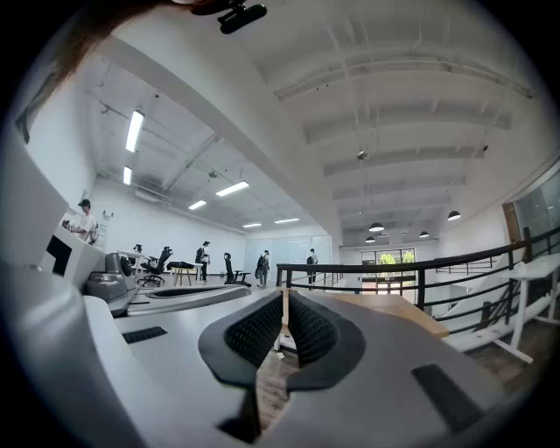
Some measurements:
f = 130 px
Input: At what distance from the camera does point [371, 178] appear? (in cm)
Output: Somewhere near 376.4 centimetres.
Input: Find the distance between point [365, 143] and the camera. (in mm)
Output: 2691 millimetres or so.
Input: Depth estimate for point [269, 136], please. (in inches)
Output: Somewhere near 58.6 inches.
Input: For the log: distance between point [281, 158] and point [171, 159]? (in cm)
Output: Close to 367.1 centimetres.
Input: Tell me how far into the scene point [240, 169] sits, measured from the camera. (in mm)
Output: Close to 3746 millimetres.
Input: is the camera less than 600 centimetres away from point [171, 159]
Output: yes
